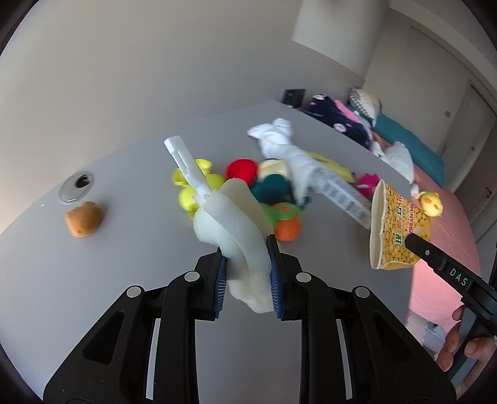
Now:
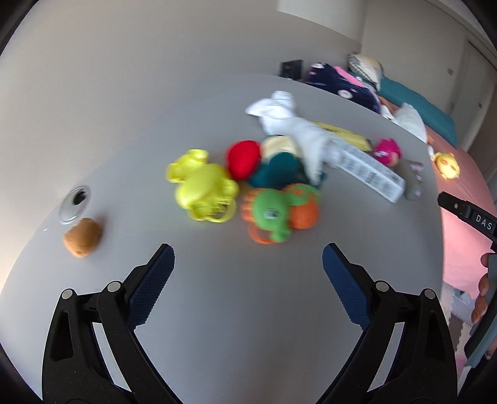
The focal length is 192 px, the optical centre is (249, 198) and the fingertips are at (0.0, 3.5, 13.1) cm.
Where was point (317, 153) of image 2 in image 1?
[305, 178]
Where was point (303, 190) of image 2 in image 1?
[289, 208]
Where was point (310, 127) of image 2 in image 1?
[302, 156]
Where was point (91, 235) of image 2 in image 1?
[94, 218]
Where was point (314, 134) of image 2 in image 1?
[304, 162]
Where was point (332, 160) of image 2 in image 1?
[317, 187]
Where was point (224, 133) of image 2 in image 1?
[226, 149]
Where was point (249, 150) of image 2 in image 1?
[247, 168]
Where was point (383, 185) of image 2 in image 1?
[361, 213]
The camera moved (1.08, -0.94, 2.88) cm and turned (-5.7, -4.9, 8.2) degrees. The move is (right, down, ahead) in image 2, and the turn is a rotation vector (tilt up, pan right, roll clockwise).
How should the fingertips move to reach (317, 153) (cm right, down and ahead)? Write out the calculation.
Same point in image 1: (305, 178)
Lens distortion: small
Without the rotation = (305, 178) rotated by (5.7, 4.9, -8.2) degrees = (319, 148)
Shift in y = 148 − 153 = -5 px, too small to triangulate
Estimated depth ≈ 18.1 cm
Right of the camera ≈ 6.8 cm
Down from the camera ≈ -4.6 cm
From the fingertips = (right, down, depth) − fingertips = (6.8, -4.6, 18.1) − (0.0, 3.5, 13.1) = (6.8, -8.1, 5.0) cm
Between the fingers? no
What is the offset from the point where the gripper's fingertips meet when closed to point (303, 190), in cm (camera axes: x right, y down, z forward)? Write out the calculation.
Same point in image 1: (289, 208)
Lens distortion: small
Without the rotation = (289, 208) rotated by (5.7, 4.9, -8.2) degrees = (306, 182)
Shift in y = 182 − 190 = -8 px, too small to triangulate
Estimated depth ≈ 17.6 cm
Right of the camera ≈ 5.1 cm
Down from the camera ≈ -0.7 cm
From the fingertips = (right, down, depth) − fingertips = (5.1, -0.7, 17.6) − (0.0, 3.5, 13.1) = (5.1, -4.2, 4.5) cm
Between the fingers? no
